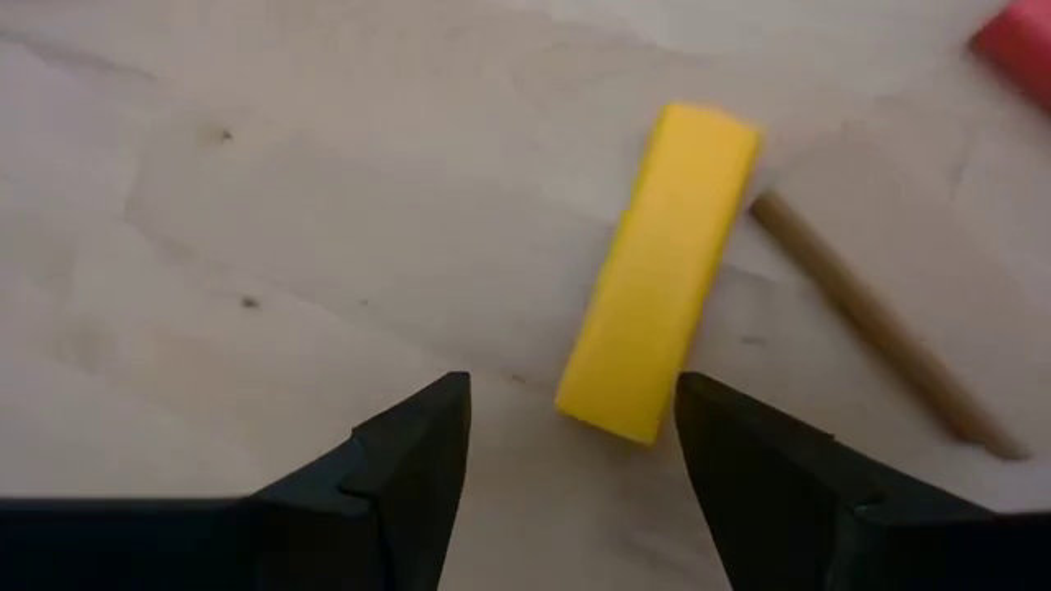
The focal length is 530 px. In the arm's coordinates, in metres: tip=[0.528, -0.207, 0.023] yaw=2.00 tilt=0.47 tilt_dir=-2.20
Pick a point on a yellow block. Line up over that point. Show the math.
Yellow block: at (662, 261)
Where the gripper would land: (579, 387)
Offset right in the image ≈ 0.017 m
Offset up in the image ≈ 0.027 m
Image right, in the arm's axes = (cos(yaw), sin(yaw)) = (cos(2.00), sin(2.00)) = (-0.416, 0.909)
Image up, in the arm's axes = (-sin(yaw), cos(yaw)) = (-0.909, -0.416)
Move = offset right × image right + offset up × image up = 0.017 × (-0.416, 0.909) + 0.027 × (-0.909, -0.416) = (-0.032, 0.004) m
Target = tip + move = (0.528, -0.207) + (-0.032, 0.004) = (0.496, -0.203) m
Distance to move = √((-0.032)² + 0.004²) = 0.032 m
Lined up already (within 0.02 m)? 0.032 ≥ 0.02, so no
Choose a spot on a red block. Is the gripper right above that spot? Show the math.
Red block: at (1012, 40)
Where the gripper would land: (579, 387)
Offset right in the image ≈ 0.087 m
Offset up in the image ≈ 0.071 m
Image right, in the arm's axes = (cos(yaw), sin(yaw)) = (cos(2.00), sin(2.00)) = (-0.416, 0.909)
Image up, in the arm's axes = (-sin(yaw), cos(yaw)) = (-0.909, -0.416)
Move = offset right × image right + offset up × image up = 0.087 × (-0.416, 0.909) + 0.071 × (-0.909, -0.416) = (-0.101, 0.050) m
Target = tip + move = (0.528, -0.207) + (-0.101, 0.050) = (0.427, -0.157) m
Distance to move = √((-0.101)² + 0.050²) = 0.113 m
Lined up (within 0.02 m)? 0.113 ≥ 0.02, so no
